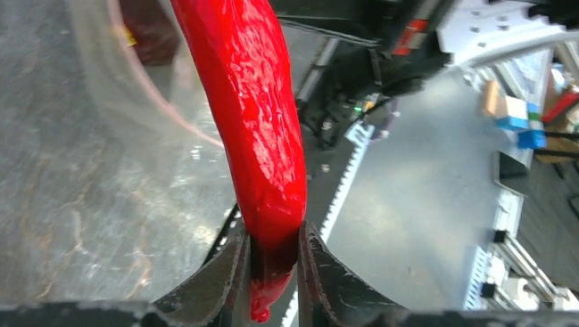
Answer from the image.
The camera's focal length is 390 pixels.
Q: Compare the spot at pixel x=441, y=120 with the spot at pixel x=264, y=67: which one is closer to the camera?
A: Looks like the spot at pixel x=264, y=67.
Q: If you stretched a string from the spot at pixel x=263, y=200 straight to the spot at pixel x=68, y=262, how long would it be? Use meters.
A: Just about 0.272 metres.
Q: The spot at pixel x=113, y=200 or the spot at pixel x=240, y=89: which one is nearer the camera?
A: Going with the spot at pixel x=240, y=89.
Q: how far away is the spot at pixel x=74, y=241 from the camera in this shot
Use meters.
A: 0.319 metres.
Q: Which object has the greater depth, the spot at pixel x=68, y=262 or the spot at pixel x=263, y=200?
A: That's the spot at pixel x=68, y=262.
